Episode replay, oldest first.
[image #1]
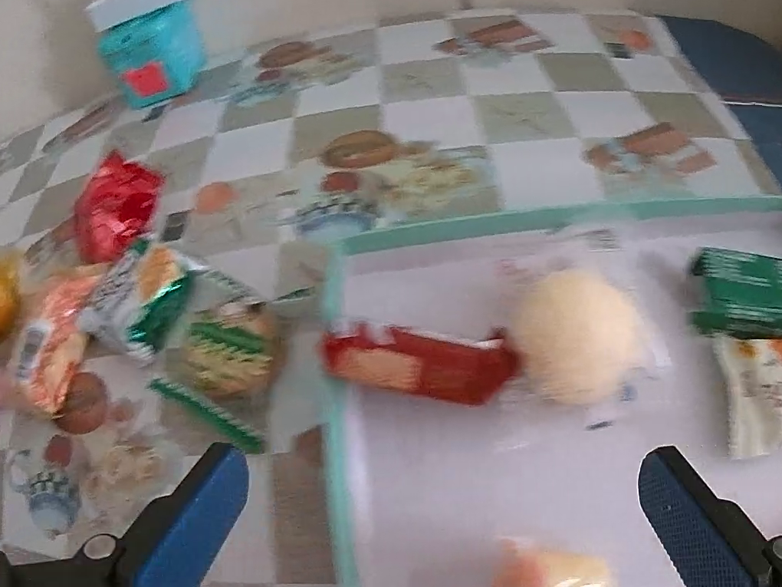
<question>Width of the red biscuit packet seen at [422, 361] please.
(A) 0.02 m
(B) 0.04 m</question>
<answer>(A) 0.02 m</answer>
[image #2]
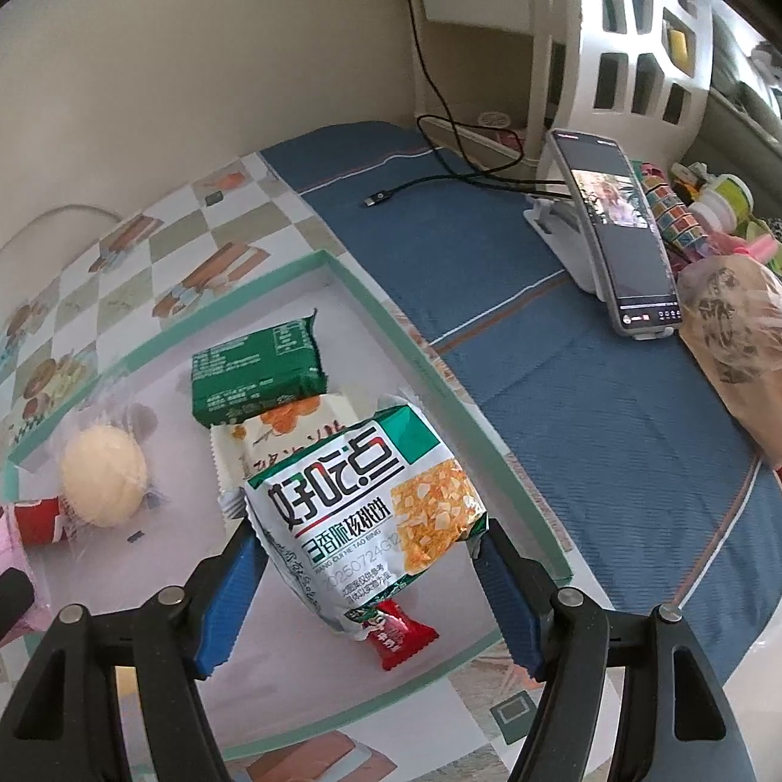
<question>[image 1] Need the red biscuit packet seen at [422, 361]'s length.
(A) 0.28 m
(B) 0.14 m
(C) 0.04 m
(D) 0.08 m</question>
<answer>(D) 0.08 m</answer>
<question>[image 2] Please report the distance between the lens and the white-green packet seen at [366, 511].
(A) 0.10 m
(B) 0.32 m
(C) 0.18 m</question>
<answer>(A) 0.10 m</answer>
